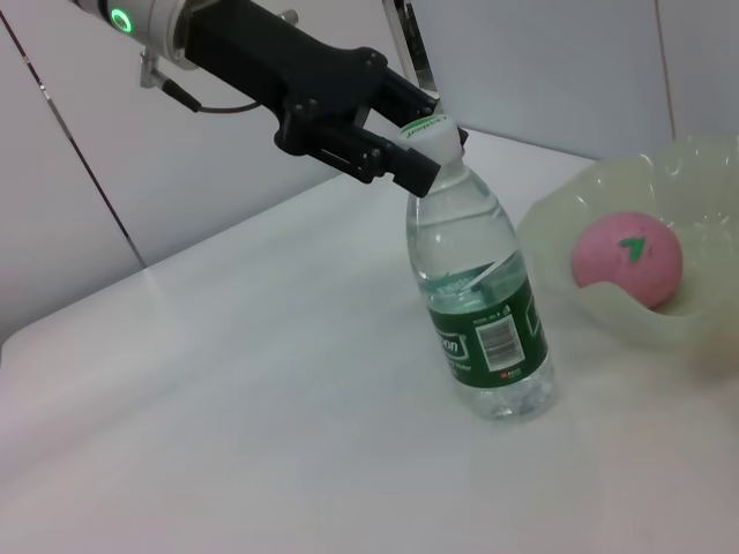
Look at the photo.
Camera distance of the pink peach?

17.3in

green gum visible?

nope

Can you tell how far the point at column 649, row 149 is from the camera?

24.6in

